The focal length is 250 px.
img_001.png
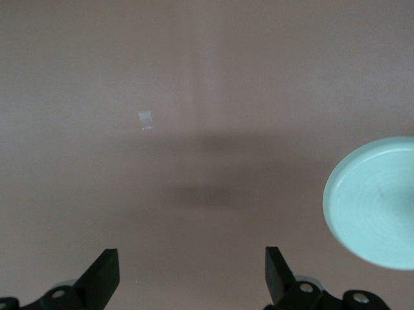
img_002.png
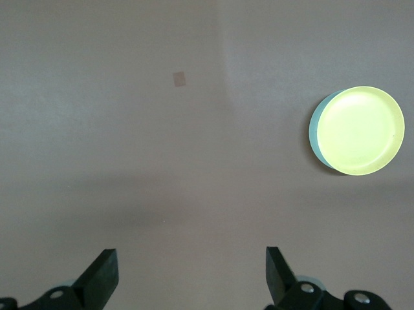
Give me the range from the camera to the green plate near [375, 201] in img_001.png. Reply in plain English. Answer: Depth: 12.4 inches.
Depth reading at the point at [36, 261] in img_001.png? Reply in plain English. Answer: I'd say 22.6 inches.
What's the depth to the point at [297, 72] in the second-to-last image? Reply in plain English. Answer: 13.2 inches from the camera.
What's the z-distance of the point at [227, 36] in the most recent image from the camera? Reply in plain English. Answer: The camera is 20.5 inches from the point at [227, 36] in the most recent image.
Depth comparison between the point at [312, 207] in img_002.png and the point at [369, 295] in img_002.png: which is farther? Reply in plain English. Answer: The point at [312, 207] in img_002.png is further away.
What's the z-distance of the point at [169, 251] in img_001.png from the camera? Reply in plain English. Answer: Estimated at 17.8 inches.
